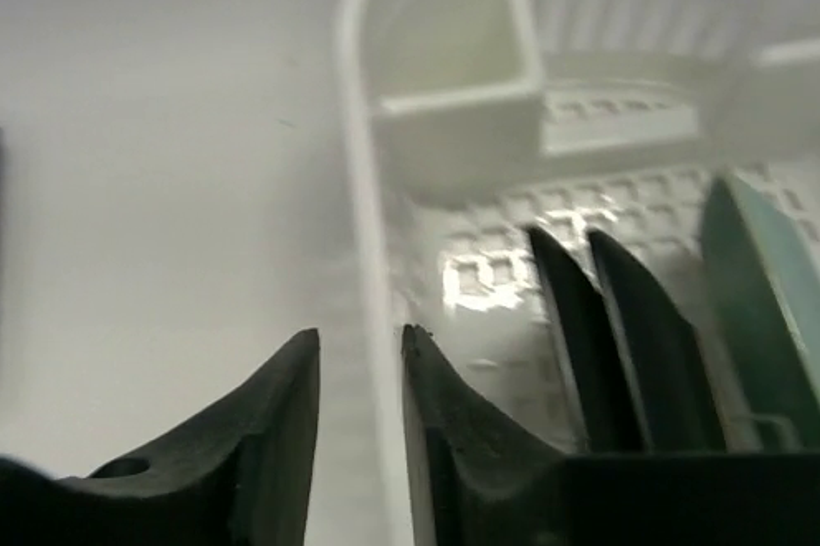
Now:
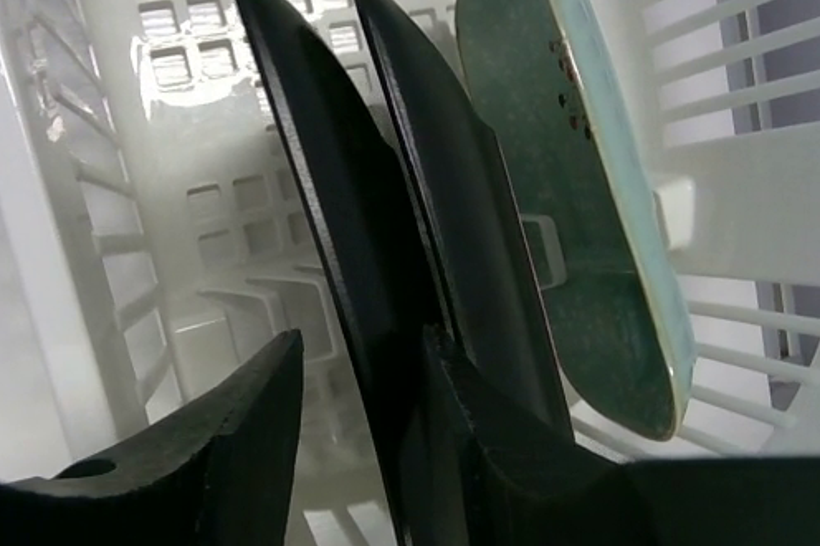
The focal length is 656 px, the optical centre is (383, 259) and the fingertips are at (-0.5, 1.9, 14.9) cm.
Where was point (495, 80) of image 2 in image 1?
[733, 297]
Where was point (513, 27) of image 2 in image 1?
[743, 254]
